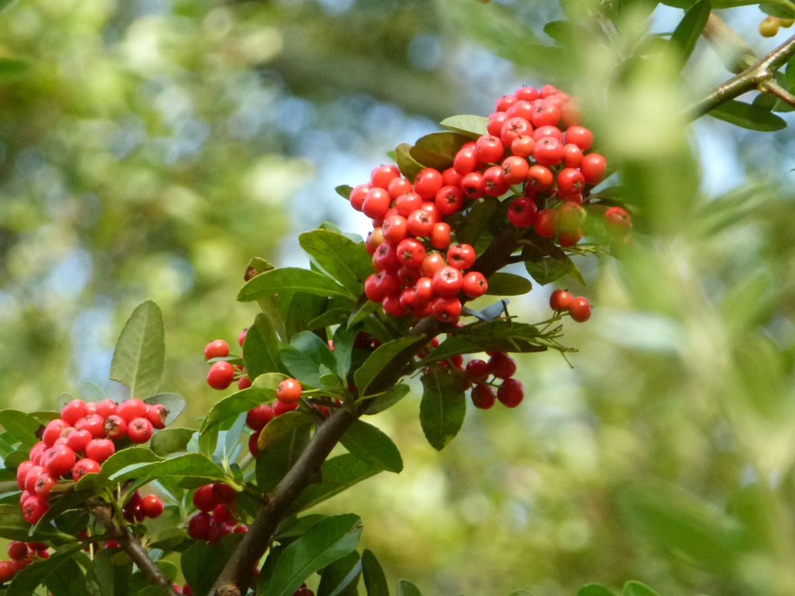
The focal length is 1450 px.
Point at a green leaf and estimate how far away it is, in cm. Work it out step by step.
Pixel: (489, 339)
Edge pixels: (422, 360), (536, 333)
Span in pixels = √((536 - 422)² + (360 - 333)²) = 117 px
Physical span ≈ 3.0 cm
Distance from the camera = focal length × physical span / span in pixels = 1450 × 3.0 / 117 = 37.2 cm
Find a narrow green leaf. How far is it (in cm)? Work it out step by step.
Pixel: (290, 285)
Edge pixels: (241, 289), (346, 289)
Span in pixels = 346 - 241 = 105 px
Physical span ≈ 2.7 cm
Distance from the camera = focal length × physical span / span in pixels = 1450 × 2.7 / 105 = 37.3 cm
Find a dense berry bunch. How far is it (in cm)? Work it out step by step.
Pixel: (480, 171)
Edge pixels: (366, 281), (589, 130)
Span in pixels = √((589 - 366)² + (281 - 130)²) = 269 px
Physical span ≈ 6.5 cm
Distance from the camera = focal length × physical span / span in pixels = 1450 × 6.5 / 269 = 35.0 cm
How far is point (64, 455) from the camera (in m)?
0.368
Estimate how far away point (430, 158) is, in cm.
35.8
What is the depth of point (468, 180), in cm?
34.7
